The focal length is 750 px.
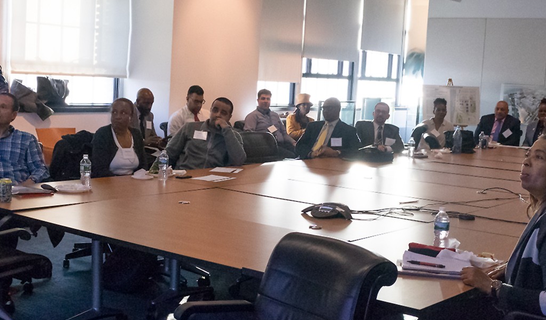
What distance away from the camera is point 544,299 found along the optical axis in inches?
90.5

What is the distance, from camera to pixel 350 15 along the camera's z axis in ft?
39.2

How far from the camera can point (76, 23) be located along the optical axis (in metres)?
8.32

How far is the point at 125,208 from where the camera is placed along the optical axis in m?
3.85

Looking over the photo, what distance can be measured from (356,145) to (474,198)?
2.61m

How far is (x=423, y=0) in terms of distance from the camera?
13737 millimetres

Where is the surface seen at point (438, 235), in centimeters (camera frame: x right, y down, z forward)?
(73, 33, 330)

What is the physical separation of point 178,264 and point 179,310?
1823mm

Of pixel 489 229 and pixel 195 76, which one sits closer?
pixel 489 229

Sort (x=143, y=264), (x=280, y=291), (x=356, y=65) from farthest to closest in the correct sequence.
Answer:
(x=356, y=65)
(x=143, y=264)
(x=280, y=291)

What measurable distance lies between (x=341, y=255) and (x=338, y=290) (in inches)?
4.5

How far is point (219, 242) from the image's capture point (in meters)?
3.14

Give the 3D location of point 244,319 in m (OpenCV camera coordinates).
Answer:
(-0.16, 0.89, 4.17)

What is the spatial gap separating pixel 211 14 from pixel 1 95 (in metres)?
4.62

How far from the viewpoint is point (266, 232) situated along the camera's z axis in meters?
3.38

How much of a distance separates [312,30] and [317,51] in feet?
1.08

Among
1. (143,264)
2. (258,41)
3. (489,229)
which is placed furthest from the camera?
(258,41)

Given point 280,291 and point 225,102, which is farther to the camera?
point 225,102

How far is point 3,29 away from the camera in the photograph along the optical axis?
7584 mm

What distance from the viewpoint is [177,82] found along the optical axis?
875cm

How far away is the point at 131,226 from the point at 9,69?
16.1ft

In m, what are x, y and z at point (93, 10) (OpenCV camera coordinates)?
(-2.01, -1.66, 8.50)
